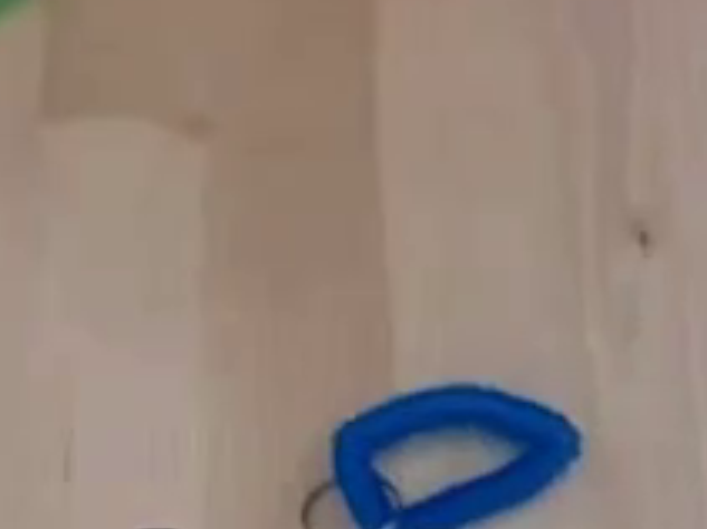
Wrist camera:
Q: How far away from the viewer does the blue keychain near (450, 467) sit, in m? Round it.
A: Around 0.26 m.
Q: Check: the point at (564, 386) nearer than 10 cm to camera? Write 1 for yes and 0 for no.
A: 0
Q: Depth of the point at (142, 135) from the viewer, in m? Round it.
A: I'd estimate 0.30 m.
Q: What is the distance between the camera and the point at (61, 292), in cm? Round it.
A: It's 28 cm away.
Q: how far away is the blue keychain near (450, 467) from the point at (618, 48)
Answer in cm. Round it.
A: That's roughly 12 cm.
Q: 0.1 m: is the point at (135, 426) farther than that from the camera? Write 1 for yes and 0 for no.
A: 1
